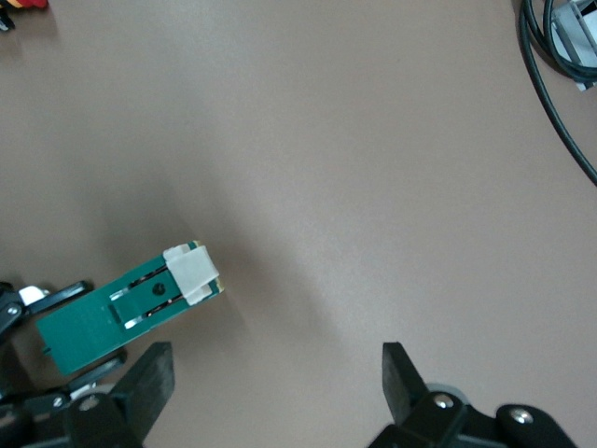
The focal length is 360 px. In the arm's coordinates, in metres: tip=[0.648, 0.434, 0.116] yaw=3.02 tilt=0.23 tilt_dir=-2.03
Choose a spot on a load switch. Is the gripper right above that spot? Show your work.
Load switch: pixel (113, 315)
Going straight down, the gripper lands at: (274, 316)
Error right in the picture ≈ -0.110 m
Error up in the picture ≈ 0.009 m
Picture right, in the arm's axes = (cos(yaw), sin(yaw)) = (cos(3.02), sin(3.02)) = (-0.993, 0.121)
Picture up, in the arm's axes = (-sin(yaw), cos(yaw)) = (-0.121, -0.993)
Move = error right × picture right + error up × picture up = -0.110 × (-0.993, 0.121) + 0.009 × (-0.121, -0.993) = (0.108, -0.022) m
Goal = tip + move = (0.648, 0.434) + (0.108, -0.022) = (0.756, 0.412) m
Length of the move = √(0.108² + (-0.022)²) = 0.110 m
Lined up (within 0.02 m)? 0.110 ≥ 0.02, so no
